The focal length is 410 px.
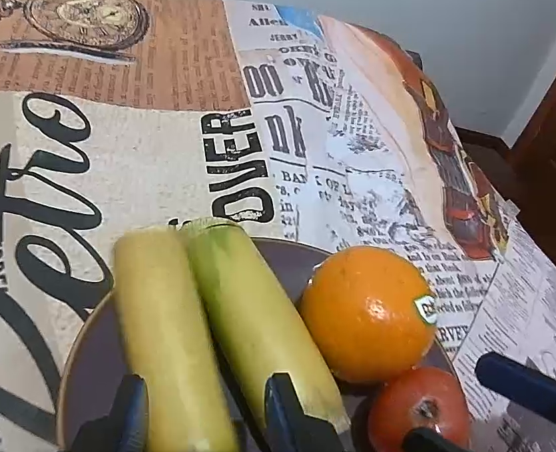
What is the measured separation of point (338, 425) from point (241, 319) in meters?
0.059

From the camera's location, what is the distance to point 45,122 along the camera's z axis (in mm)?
259

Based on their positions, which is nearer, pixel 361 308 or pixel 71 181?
pixel 361 308

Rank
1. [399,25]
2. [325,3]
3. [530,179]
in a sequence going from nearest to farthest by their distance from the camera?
[325,3], [399,25], [530,179]

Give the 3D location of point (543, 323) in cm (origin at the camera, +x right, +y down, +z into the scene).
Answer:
(22.4, 7.0, 28.2)

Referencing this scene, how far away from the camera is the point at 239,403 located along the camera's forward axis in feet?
0.547

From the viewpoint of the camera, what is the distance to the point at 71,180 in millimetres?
240

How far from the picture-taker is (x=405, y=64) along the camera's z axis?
48.9 cm

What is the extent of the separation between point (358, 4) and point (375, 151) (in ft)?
3.755

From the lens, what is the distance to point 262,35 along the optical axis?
417 mm

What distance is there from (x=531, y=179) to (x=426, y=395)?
2.115 meters

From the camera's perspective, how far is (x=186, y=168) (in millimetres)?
278

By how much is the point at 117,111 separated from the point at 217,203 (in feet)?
0.391

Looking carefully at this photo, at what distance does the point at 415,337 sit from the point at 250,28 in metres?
0.382

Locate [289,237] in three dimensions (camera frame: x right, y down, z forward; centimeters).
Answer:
(0.7, 0.7, 25.6)

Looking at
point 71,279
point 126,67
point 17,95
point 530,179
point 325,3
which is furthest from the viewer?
point 530,179

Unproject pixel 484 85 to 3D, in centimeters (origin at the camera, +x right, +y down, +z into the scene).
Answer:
(99.4, -68.3, 169.4)

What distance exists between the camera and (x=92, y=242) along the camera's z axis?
213 millimetres

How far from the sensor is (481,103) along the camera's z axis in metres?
1.776

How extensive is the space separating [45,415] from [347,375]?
0.133 metres

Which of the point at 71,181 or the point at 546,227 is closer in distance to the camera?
the point at 71,181

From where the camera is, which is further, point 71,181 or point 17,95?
point 17,95

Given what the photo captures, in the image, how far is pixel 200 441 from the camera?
11.8cm
